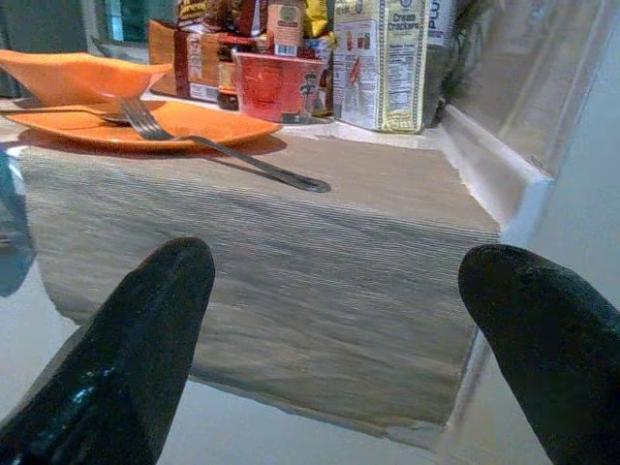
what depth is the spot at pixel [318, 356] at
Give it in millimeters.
It's 291mm away.
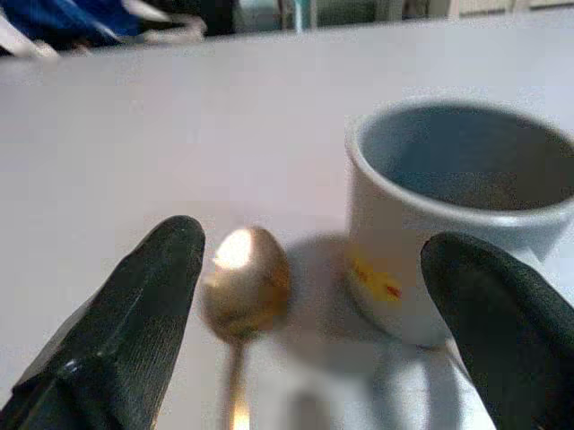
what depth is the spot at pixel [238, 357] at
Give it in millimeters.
It's 156mm away.
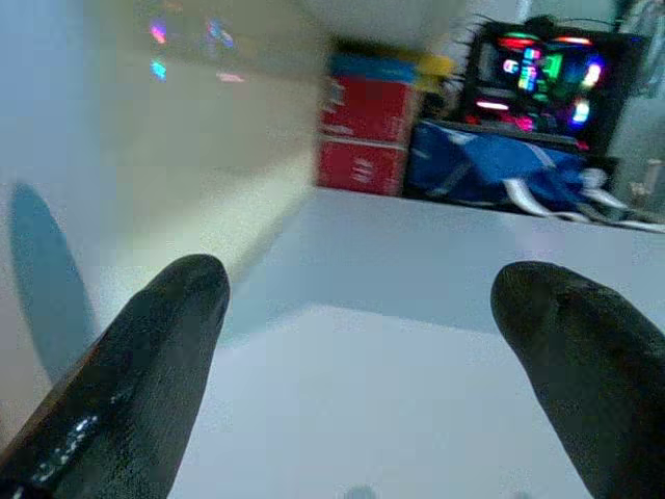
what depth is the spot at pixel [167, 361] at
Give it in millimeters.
It's 68mm away.
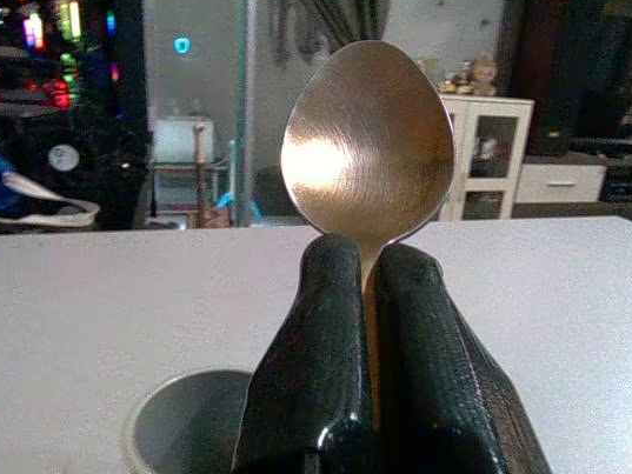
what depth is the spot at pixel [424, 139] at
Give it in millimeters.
It's 125mm away.
